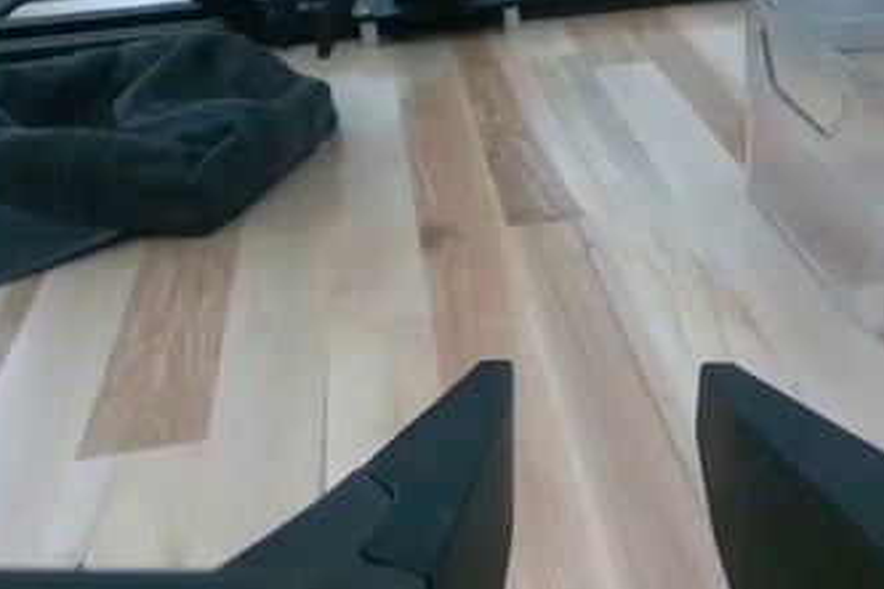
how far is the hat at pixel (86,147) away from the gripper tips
0.369m from the fingertips.
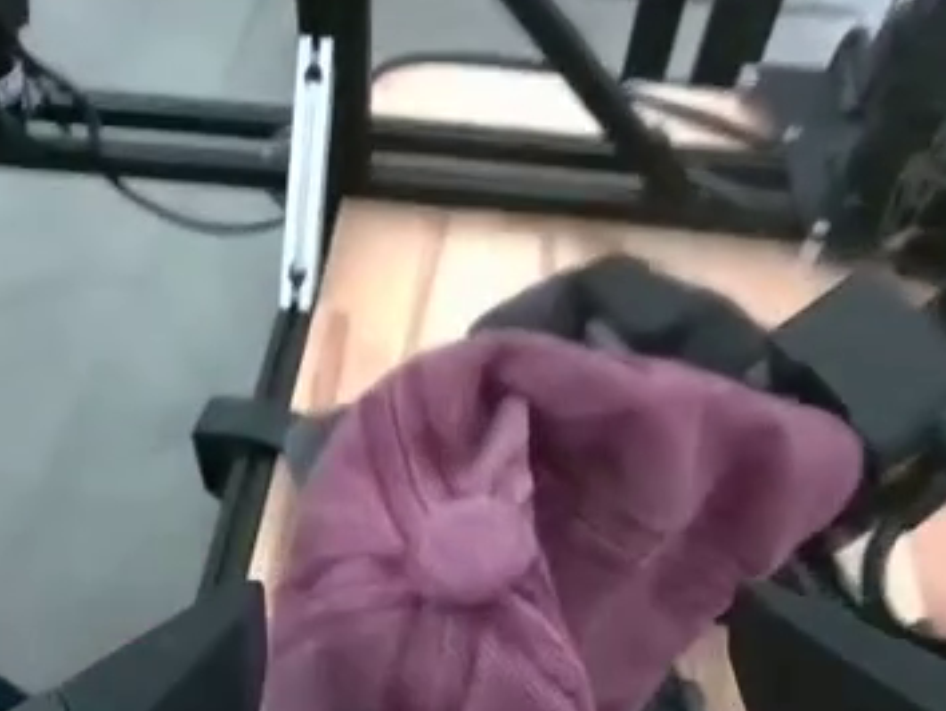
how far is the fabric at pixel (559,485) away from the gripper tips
0.042m from the fingertips.
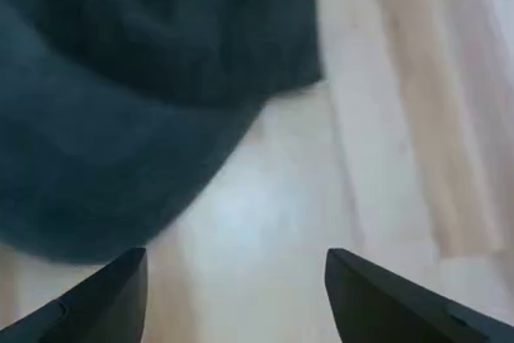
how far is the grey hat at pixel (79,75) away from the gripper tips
0.103m from the fingertips.
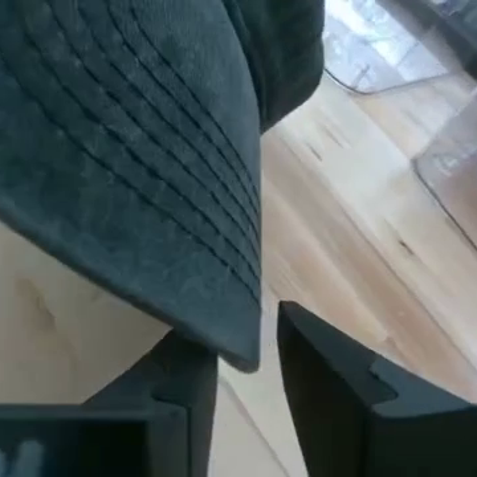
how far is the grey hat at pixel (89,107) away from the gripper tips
0.066m from the fingertips.
